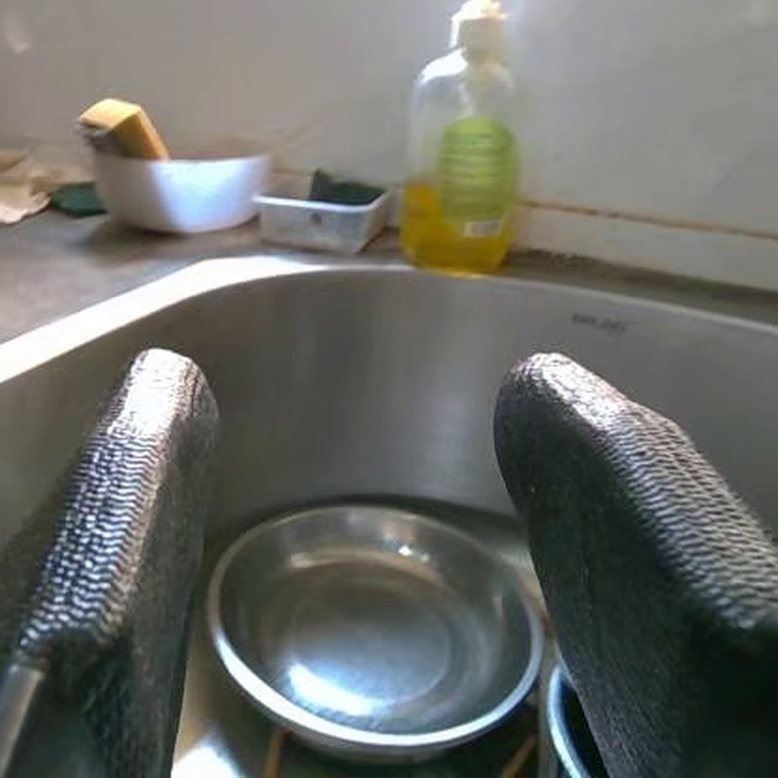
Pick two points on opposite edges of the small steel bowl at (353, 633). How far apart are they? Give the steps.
True size ≈ 17.7 cm
Edge pixels: (211, 633), (540, 633)
Size in pixels = 540 - 211 = 329 px
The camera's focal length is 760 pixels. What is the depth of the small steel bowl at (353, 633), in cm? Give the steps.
Depth = focal length * true size / size in pixels = 760 * 17.7 / 329 = 40.9 cm
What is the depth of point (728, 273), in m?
0.458
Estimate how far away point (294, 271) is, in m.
0.470
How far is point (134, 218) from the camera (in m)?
0.533
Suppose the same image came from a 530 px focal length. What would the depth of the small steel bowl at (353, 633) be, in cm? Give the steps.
Depth = focal length * true size / size in pixels = 530 * 17.7 / 329 = 28.5 cm
